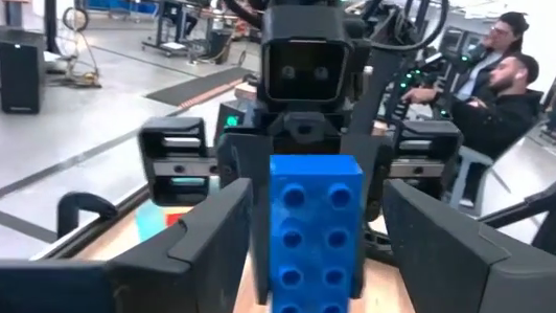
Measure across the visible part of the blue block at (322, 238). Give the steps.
Physical size: about 2.9 cm
Endpoints: (270, 238), (358, 238)
Size in pixels = 358 - 270 = 88 px
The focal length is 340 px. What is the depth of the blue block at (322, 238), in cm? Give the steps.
Distance from the camera = focal length * physical size / size in pixels = 340 * 2.9 / 88 = 11.2 cm
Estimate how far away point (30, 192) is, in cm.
197.6
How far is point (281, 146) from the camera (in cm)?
18.1
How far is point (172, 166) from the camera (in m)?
0.195
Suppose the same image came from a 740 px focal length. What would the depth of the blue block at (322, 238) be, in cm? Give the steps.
Distance from the camera = focal length * physical size / size in pixels = 740 * 2.9 / 88 = 24.4 cm
